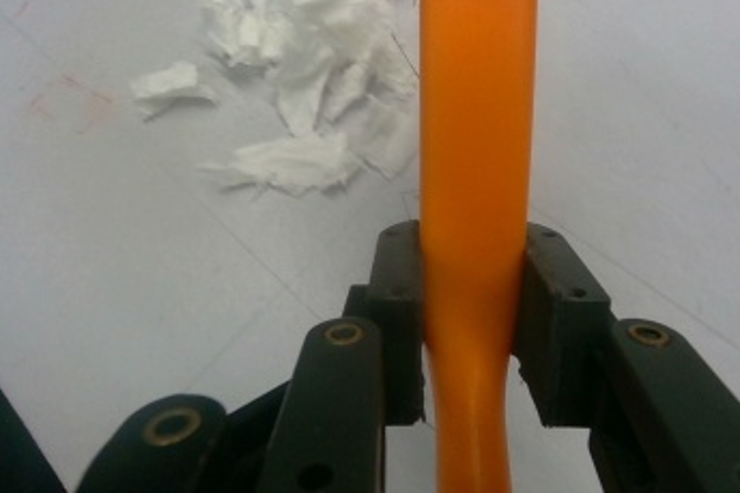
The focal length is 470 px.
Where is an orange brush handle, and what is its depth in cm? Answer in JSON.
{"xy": [478, 20], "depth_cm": 8.3}
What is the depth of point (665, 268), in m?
0.18
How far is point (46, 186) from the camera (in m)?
0.23
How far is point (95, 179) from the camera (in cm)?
22.4
